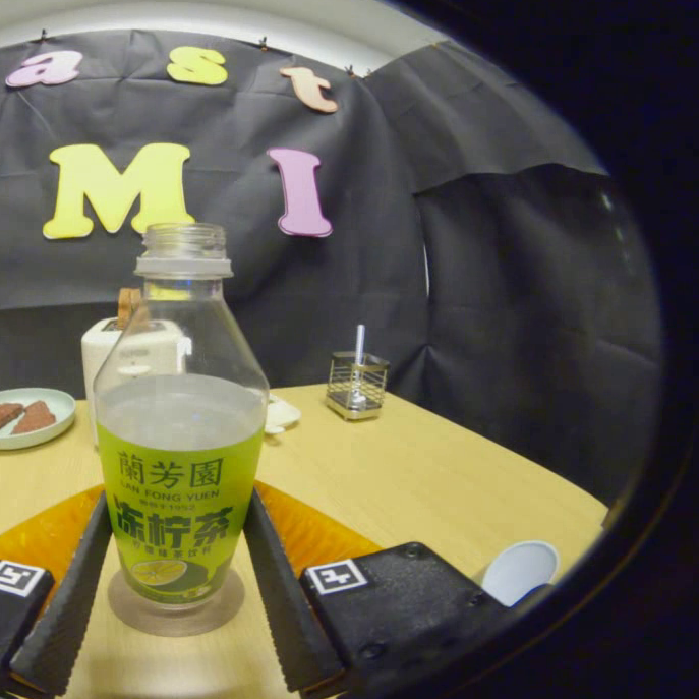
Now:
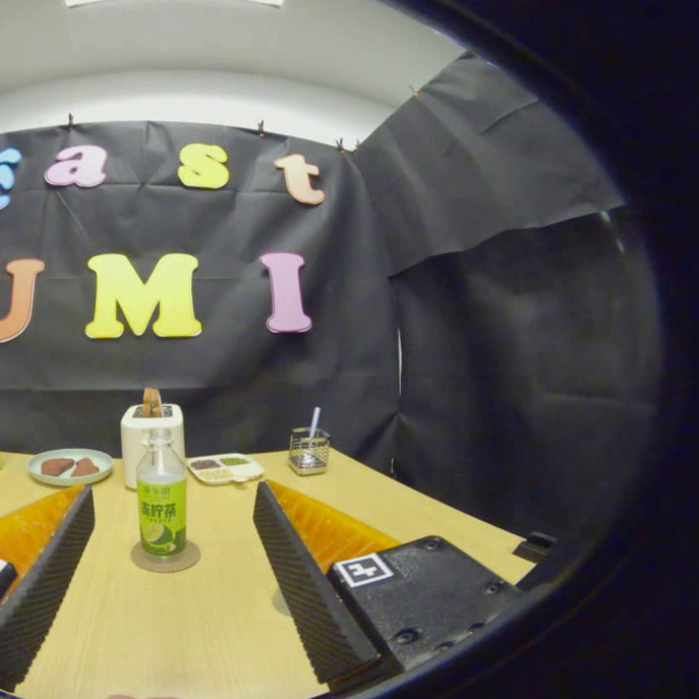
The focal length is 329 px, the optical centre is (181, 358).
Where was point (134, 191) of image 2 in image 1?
[112, 85]
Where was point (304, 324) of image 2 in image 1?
[323, 228]
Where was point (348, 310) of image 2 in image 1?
[369, 224]
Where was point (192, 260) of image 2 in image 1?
[183, 150]
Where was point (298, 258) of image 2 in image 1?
[313, 158]
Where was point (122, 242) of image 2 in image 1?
[95, 133]
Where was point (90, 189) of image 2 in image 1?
[58, 86]
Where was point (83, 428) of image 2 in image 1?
[43, 360]
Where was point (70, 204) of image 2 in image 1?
[33, 101]
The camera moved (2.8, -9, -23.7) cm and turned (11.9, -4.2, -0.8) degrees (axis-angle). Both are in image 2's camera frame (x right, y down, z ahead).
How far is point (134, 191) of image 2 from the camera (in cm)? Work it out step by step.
Same point in image 1: (112, 85)
Lens distortion: too large to triangulate
Depth ≈ 95.4 cm
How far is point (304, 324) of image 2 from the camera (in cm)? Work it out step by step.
Same point in image 1: (323, 228)
Lens distortion: too large to triangulate
Depth ≈ 100.8 cm
